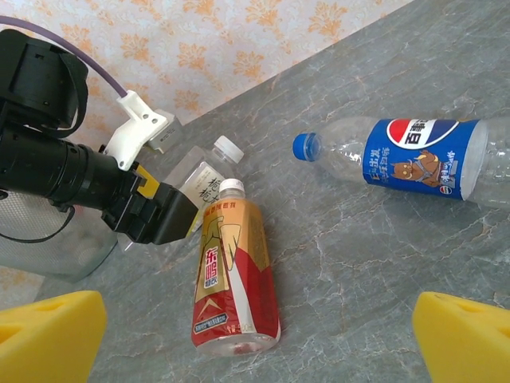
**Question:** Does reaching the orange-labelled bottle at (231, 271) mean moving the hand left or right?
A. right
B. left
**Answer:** B

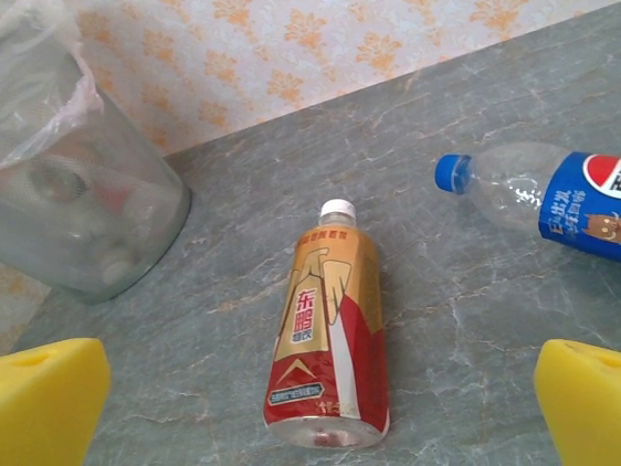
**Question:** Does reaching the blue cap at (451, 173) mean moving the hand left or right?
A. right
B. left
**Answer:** A

